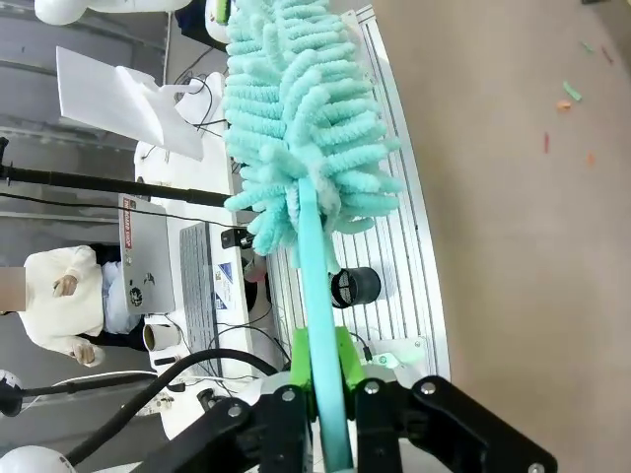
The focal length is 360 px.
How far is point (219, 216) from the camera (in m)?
0.91
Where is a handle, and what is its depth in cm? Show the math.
Location: (317, 296)
Edge pixels: (307, 327), (334, 324)
Size in pixels = sqrt((334 - 307)^2 + (327 - 324)^2) = 27 px
True size: about 1.0 cm
Depth = focal length * true size / size in pixels = 360 * 1.0 / 27 = 13.3 cm
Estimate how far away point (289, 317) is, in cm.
89.3
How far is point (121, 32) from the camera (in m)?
2.77
